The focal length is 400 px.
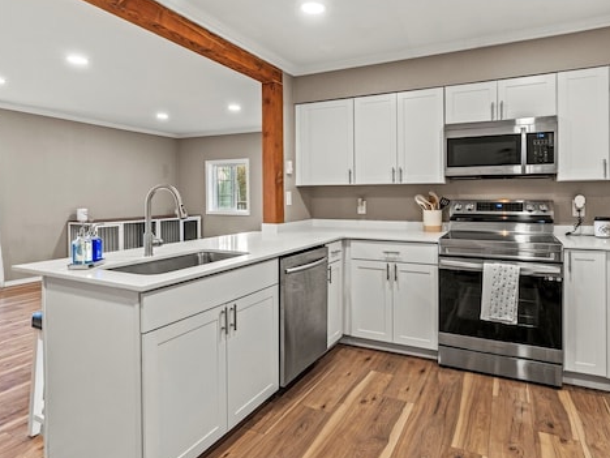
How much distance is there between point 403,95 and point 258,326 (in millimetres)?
2276

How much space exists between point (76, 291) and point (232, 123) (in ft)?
18.2

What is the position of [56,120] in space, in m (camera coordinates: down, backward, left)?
(-1.64, -6.09, 3.72)

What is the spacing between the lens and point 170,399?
1.67 metres

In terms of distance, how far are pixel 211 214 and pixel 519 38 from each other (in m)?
6.26

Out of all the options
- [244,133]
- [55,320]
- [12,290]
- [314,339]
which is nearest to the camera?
[55,320]

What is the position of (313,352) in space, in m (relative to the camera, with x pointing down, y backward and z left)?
(0.85, -2.78, -0.07)

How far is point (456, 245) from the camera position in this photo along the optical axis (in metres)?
2.70

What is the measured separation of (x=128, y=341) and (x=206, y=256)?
36.7 inches

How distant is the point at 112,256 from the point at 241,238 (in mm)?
1135

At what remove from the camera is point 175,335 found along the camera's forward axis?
1686mm

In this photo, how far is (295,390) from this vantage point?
2585 mm

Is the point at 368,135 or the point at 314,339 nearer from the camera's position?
the point at 314,339

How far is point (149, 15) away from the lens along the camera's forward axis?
233 centimetres

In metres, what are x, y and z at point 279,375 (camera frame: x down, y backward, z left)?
(0.88, -2.46, 0.15)

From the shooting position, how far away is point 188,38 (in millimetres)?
2607

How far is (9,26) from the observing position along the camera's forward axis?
9.70 feet

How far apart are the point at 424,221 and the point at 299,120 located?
5.02ft

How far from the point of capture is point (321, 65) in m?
3.61

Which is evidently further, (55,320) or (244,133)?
(244,133)

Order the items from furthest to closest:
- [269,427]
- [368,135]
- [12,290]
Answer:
[12,290] → [368,135] → [269,427]

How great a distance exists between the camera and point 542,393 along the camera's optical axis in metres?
2.45

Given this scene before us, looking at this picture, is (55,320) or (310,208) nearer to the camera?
(55,320)
